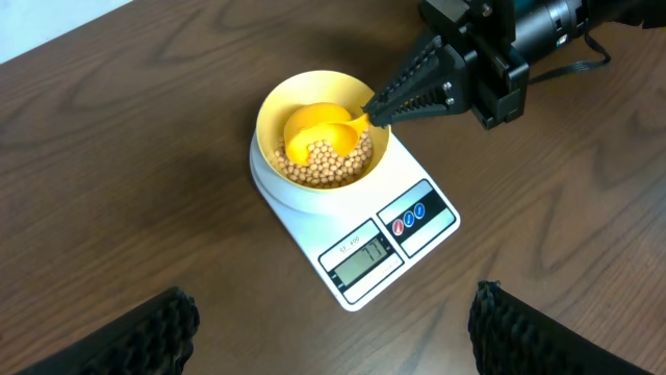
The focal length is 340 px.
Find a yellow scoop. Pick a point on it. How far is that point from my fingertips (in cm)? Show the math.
Where the fingertips would meet: at (333, 308), depth ≈ 9.5 cm
Yellow scoop: at (319, 121), depth ≈ 27.5 cm
Forward = object depth − fingertip depth = 27.5 − 9.5 = 18.0 cm
Right of the fingertips ≈ -1.3 cm
Down from the fingertips ≈ -8.8 cm
Total distance = √(forward² + right² + down²) = √(18.0² + (-1.3)² + (-8.8)²) = 20.1 cm
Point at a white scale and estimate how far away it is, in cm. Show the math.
Pixel: (373, 229)
Edge pixels: (290, 235), (404, 147)
Apparent size = √((404 − 290)² + (235 − 147)²) = 144 px
True size ≈ 15.2 cm
Depth = focal length × true size ÷ apparent size = 340 × 15.2 ÷ 144 = 35.9 cm
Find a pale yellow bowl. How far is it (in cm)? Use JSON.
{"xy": [319, 86], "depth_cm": 33.1}
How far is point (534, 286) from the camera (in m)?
0.347
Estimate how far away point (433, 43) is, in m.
0.237
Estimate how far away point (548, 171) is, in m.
0.394
